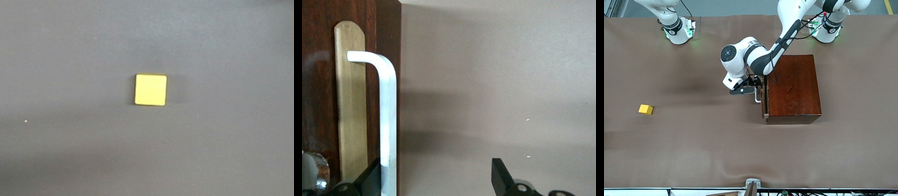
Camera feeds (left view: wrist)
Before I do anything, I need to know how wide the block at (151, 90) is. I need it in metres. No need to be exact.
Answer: 0.05
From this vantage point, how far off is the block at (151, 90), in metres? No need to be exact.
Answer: 0.57
